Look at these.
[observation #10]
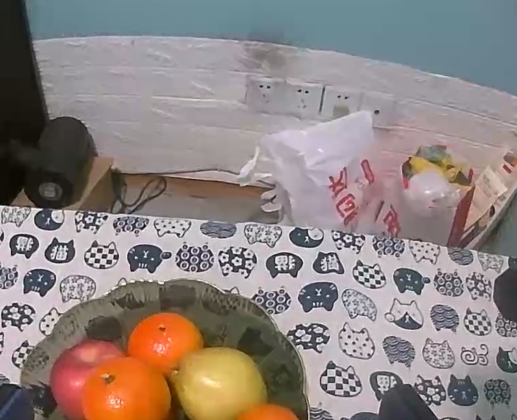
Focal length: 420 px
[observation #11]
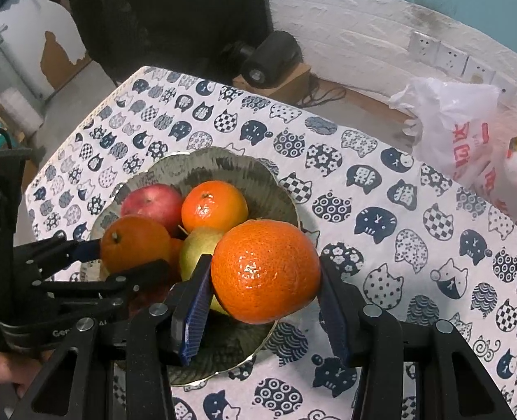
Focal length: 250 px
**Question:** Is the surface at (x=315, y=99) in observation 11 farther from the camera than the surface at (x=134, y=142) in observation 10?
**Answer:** No

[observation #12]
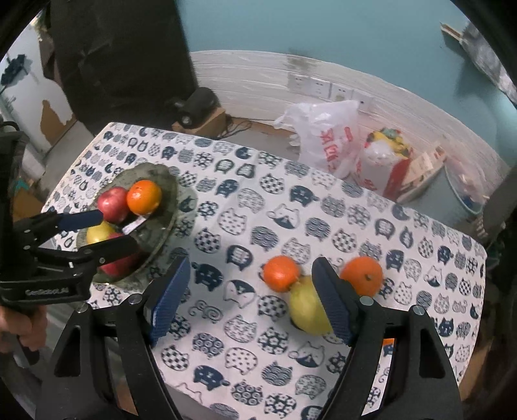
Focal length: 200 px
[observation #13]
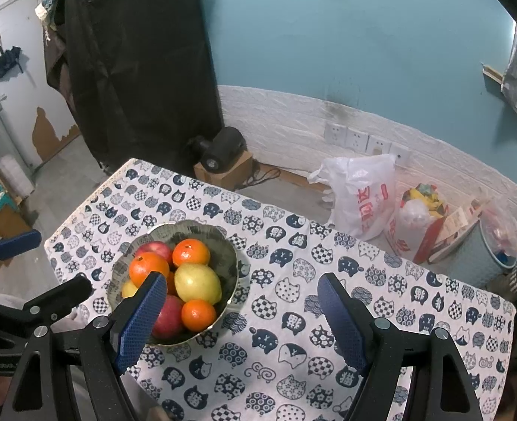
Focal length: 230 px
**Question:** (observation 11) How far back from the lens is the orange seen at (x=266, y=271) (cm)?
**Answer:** 9.3 cm

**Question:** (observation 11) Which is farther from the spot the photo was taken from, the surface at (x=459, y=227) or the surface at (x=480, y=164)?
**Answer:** The surface at (x=480, y=164)

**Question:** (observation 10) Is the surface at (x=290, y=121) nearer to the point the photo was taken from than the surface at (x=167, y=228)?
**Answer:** No

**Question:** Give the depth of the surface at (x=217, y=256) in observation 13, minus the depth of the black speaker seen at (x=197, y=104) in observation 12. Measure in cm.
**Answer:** -40.1 cm

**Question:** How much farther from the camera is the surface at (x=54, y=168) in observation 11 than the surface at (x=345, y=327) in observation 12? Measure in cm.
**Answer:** 32.7 cm

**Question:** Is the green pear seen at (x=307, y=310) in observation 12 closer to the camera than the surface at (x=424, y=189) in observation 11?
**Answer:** Yes

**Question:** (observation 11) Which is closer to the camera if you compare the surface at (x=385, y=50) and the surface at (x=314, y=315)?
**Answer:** The surface at (x=314, y=315)

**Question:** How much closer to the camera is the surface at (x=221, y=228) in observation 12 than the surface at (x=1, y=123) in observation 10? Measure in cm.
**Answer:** 47.6 cm

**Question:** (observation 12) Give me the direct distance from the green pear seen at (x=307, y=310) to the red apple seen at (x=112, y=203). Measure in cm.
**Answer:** 35.4 cm

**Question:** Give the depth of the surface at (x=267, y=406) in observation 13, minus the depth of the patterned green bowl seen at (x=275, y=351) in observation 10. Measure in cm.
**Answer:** -11.5 cm

